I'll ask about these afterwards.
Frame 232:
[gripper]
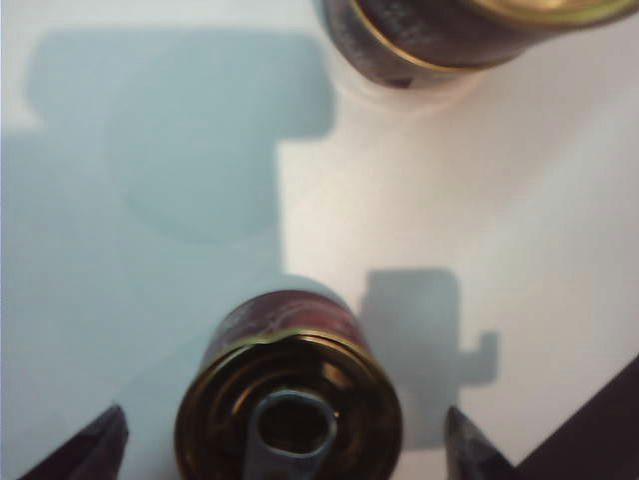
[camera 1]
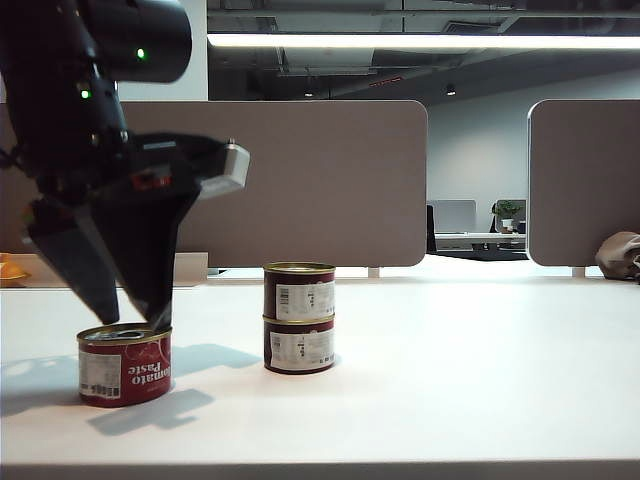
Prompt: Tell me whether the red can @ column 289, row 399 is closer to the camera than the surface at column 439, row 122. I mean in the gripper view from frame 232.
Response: yes

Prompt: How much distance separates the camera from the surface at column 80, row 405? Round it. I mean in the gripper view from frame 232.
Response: 14 centimeters

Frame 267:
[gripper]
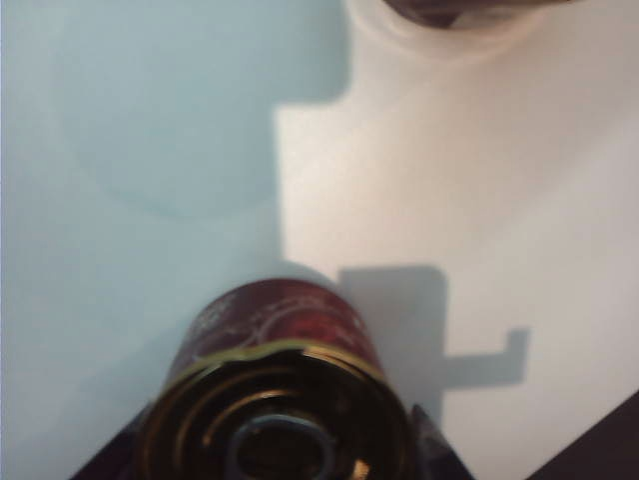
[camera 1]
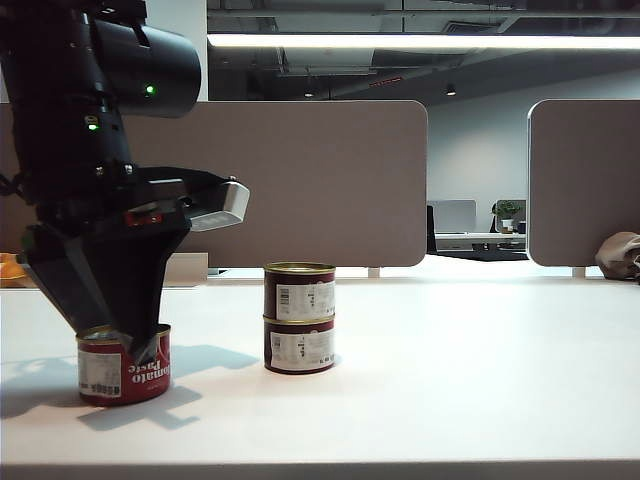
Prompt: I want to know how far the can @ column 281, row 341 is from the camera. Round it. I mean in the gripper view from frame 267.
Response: 9 centimeters

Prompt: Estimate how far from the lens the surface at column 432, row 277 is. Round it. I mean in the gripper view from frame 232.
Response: 14 centimeters

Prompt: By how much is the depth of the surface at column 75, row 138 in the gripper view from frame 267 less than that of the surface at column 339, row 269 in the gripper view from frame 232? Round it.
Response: 4 centimeters

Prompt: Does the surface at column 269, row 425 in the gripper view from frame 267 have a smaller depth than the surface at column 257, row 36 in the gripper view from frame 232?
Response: yes

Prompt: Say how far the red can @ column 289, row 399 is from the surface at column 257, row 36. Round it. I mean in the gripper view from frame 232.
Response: 10 centimeters

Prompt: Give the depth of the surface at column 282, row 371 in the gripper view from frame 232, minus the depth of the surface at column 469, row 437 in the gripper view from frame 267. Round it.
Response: -3 centimeters

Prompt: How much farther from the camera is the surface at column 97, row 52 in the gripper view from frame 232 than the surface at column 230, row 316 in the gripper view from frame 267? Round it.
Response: 2 centimeters

